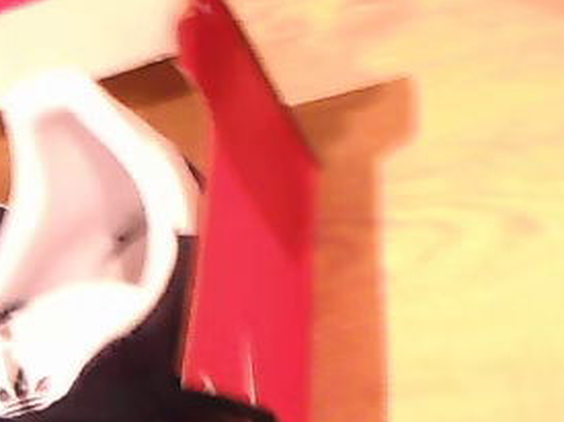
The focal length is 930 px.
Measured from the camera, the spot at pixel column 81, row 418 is twenty-two centimetres away.
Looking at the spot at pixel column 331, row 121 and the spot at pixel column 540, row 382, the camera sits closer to the spot at pixel column 540, row 382.
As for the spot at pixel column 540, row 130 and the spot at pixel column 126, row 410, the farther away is the spot at pixel column 540, row 130.
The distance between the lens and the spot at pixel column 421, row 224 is thirty-four centimetres.
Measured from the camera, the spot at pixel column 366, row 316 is thirty-two centimetres away.
